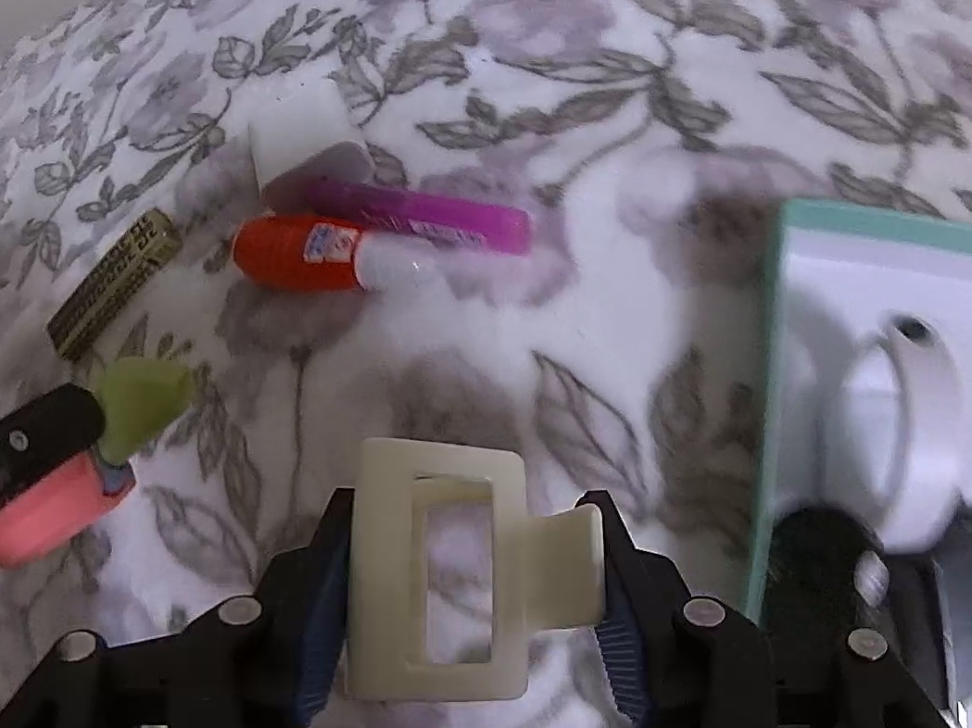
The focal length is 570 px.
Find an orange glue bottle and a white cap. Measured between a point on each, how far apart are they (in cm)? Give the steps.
Orange glue bottle: pixel (281, 250), depth ≈ 18.8 cm
White cap: pixel (302, 133), depth ≈ 19.4 cm
Offset across the image ≈ 4.6 cm
Depth offset = 19.4 − 18.8 = 0.6 cm
Distance = √(offset across the image² + depth offset²) = √(4.6² + 0.6²) = 4.6 cm
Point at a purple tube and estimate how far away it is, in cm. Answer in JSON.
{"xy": [451, 220], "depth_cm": 18.1}
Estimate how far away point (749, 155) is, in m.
0.177
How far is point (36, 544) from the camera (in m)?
0.125
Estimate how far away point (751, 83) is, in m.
0.185
